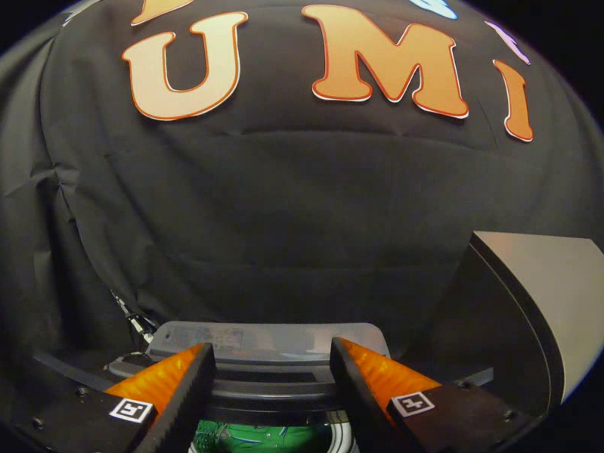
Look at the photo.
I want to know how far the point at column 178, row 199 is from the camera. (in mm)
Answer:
506
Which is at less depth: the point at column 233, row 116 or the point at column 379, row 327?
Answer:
point at column 233, row 116
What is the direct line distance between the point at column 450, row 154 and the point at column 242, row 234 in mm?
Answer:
521
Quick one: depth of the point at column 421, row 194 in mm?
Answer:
488
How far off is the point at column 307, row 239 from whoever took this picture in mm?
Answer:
550
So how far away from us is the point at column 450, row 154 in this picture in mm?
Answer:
438
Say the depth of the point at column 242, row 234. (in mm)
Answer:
548
